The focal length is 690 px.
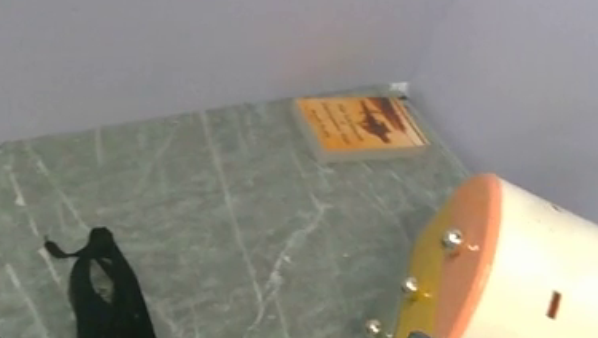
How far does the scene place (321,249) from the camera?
82.8 centimetres

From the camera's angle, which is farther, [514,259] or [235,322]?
[235,322]

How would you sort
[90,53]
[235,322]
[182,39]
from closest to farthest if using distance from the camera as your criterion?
1. [235,322]
2. [90,53]
3. [182,39]

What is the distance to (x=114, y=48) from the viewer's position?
77.8 cm

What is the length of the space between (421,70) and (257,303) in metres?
0.550

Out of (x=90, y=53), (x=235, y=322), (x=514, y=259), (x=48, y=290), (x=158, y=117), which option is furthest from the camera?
(x=158, y=117)

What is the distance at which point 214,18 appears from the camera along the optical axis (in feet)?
2.727

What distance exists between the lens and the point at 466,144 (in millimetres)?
1088

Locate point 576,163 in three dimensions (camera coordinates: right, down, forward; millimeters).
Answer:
(359, -4, 949)

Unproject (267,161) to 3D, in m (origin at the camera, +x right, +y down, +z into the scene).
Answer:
(-0.044, -0.008, 0.902)

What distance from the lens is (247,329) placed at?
28.02 inches

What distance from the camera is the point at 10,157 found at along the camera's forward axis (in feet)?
2.517

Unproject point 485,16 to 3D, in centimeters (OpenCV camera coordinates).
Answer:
(25.7, -21.0, 103.0)

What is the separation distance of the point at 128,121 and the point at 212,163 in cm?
12.0

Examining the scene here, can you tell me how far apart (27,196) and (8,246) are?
0.071m

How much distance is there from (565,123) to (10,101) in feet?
2.283

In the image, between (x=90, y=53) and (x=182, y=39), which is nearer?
(x=90, y=53)

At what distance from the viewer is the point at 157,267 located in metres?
0.729

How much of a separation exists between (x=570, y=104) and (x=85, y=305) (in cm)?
66.8

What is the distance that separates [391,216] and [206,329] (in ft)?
1.049

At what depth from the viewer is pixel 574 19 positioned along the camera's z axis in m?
0.924

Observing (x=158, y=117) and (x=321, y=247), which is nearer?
(x=321, y=247)

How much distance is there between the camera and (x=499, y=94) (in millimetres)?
1028
